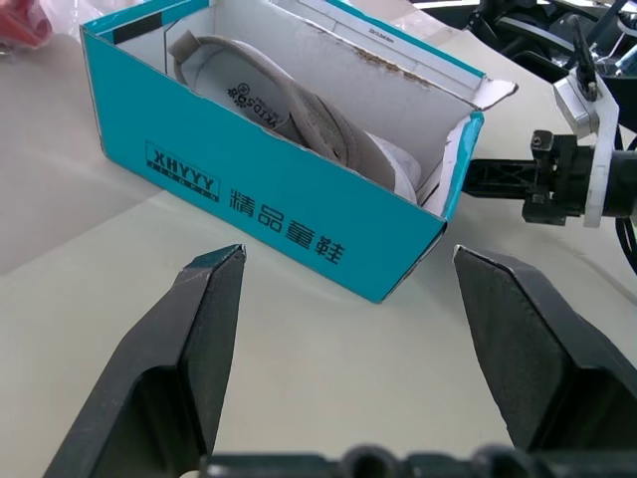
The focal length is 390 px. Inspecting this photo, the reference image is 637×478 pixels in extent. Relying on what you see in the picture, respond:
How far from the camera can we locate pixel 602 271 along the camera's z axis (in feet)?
1.097

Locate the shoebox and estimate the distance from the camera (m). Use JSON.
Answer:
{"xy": [279, 189], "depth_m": 0.217}

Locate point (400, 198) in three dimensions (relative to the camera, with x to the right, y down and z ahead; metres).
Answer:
(0.040, -0.020, 0.190)

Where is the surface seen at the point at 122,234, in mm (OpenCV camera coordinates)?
(-117, -4, 233)

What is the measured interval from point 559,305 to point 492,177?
0.244 meters

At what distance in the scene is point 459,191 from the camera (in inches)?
8.15

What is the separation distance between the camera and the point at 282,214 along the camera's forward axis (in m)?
0.230

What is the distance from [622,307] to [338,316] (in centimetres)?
24.7

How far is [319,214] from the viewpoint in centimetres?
21.8

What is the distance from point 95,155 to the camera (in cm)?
26.2

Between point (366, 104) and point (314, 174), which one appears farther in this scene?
point (366, 104)

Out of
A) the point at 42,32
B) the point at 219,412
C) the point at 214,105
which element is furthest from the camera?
the point at 42,32

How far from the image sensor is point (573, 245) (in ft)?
1.134

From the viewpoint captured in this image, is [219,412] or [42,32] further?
[42,32]

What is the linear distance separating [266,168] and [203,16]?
16.1 cm

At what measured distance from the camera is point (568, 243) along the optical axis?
34.6 centimetres

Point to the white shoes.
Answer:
(290, 110)

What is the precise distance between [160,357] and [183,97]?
173 millimetres

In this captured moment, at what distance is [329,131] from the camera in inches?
9.38
